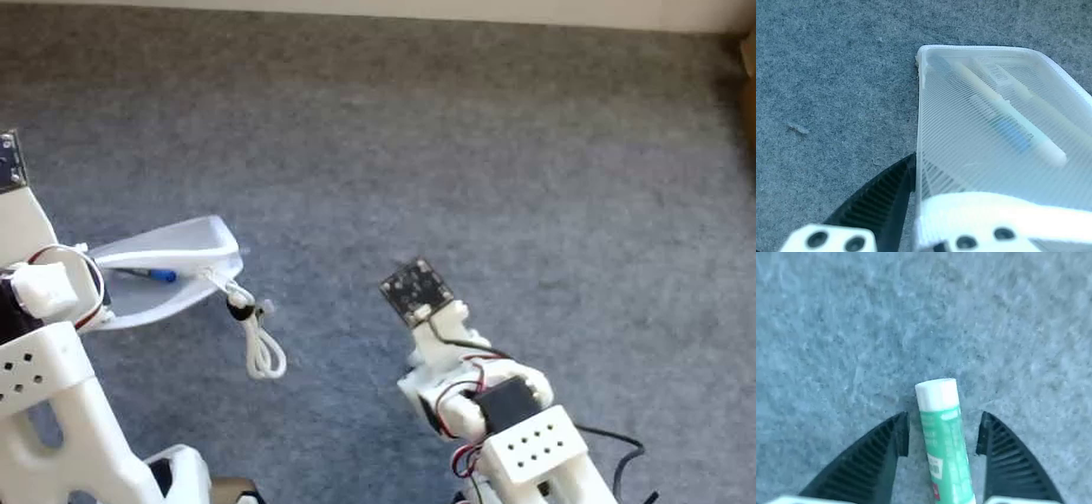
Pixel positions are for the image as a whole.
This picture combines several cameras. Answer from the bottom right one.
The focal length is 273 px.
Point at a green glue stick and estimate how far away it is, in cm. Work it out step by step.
Pixel: (943, 446)
Endpoints: (926, 450), (965, 444)
Span in the image = sqrt((965 - 926)^2 + (450 - 444)^2) = 39 px
Physical span ≈ 1.9 cm
Distance from the camera = focal length * physical span / span in the image = 273 * 1.9 / 39 = 13.3 cm
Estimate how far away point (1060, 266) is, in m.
0.153
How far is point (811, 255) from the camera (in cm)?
14.4
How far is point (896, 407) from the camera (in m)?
0.145
